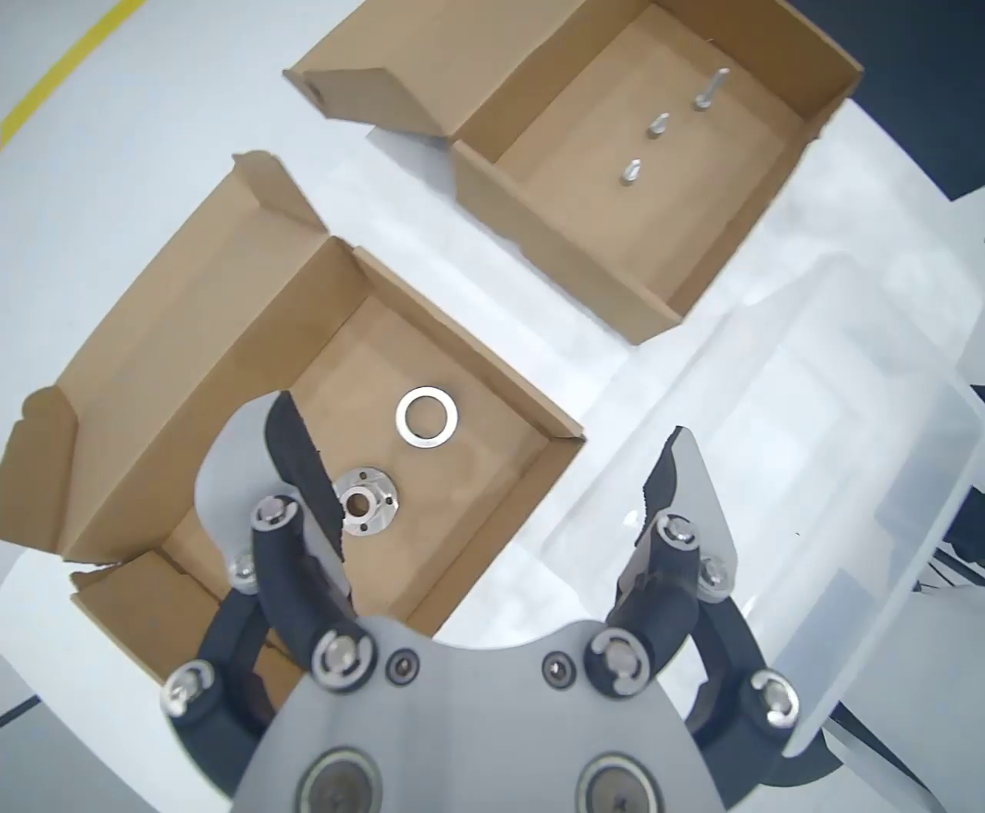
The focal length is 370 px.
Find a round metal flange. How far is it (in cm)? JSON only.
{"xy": [367, 495], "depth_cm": 29.6}
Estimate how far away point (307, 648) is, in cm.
6.2
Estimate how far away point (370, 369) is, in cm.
31.5
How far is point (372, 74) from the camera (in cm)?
25.2
